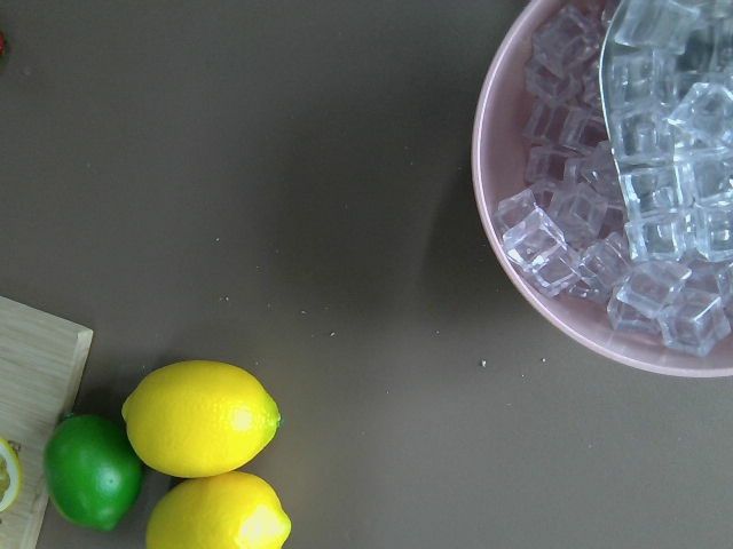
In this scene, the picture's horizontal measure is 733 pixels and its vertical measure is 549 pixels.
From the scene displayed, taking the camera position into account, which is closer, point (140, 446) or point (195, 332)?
point (140, 446)

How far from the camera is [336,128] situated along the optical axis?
0.34 meters

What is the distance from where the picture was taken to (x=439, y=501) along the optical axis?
0.35 m

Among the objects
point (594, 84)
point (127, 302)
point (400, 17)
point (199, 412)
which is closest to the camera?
point (594, 84)

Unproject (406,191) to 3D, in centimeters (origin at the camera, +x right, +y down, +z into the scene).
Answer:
(2.4, -5.2, 34.0)

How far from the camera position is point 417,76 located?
336 millimetres

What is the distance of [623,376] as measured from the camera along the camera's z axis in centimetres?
33.5

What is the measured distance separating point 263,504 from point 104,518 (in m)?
0.10

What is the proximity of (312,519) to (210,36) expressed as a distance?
1.074 ft

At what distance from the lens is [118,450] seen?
0.33m

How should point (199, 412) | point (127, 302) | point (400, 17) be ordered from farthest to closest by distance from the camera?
point (127, 302), point (400, 17), point (199, 412)

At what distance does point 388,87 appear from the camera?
1.107 ft

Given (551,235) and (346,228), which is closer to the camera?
(551,235)

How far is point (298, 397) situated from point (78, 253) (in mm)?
178

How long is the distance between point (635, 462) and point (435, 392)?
13.3cm

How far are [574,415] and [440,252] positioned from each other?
0.443 feet

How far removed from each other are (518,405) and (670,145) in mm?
179

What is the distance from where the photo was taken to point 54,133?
0.36m

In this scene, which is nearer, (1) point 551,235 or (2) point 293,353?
(1) point 551,235

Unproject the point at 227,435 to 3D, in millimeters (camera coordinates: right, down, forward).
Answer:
(-79, 92, 299)

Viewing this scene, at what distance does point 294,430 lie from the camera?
1.158 feet

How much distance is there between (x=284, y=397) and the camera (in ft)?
1.16

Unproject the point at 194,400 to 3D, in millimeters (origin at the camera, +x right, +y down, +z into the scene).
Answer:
(-98, 72, 297)
